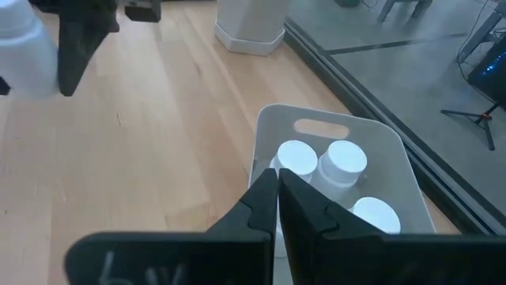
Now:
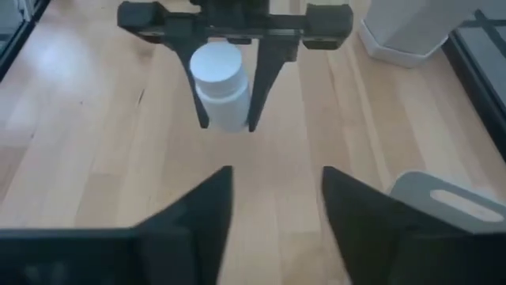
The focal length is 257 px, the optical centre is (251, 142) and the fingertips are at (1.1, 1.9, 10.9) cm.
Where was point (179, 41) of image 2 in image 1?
out of view
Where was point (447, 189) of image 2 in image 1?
[308, 117]
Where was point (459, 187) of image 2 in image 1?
[317, 110]
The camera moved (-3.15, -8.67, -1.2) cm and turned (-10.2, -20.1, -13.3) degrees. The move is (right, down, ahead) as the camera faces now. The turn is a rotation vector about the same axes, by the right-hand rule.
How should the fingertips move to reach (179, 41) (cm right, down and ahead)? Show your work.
Match in image 1: out of view, so can't triangulate
Depth ≈ 20.3 cm
Right of the camera = (x − centre x) × depth ÷ focal length = (179 − 251) × 20.3 ÷ 257 = -5.7 cm
Down from the camera = (y − centre y) × depth ÷ focal length = (41 − 142) × 20.3 ÷ 257 = -8.0 cm
From the fingertips = (right, down, depth) − fingertips = (-5.7, -8.0, 20.3) − (1.1, 1.9, 10.9) = (-6.8, -9.9, 9.4) cm
Between the fingers? no
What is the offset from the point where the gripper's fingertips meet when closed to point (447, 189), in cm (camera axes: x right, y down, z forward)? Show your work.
Match in image 1: (308, 117)
Lens distortion: small
Without the rotation = (308, 117) rotated by (10.2, 20.1, 13.3) degrees = (430, 90)
Parallax in y = 90 − 189 = -99 px
Pixels from centre = 90 − 142 = -52 px
Depth = (focal length × move down − pixels from centre × move ahead) ÷ parallax = (257 × (-8.67) − (-52) × (-1.2)) ÷ (-99) = (-2228.19 − 62.4) ÷ (-99) = -2290.59 ÷ (-99) = 23.1 cm
Right of the camera ≈ 17.8 cm
Down from the camera ≈ 4.3 cm
From the fingertips = (right, down, depth) − fingertips = (17.8, 4.3, 23.1) − (1.1, 1.9, 10.9) = (16.7, 2.4, 12.2) cm
Between the fingers? no
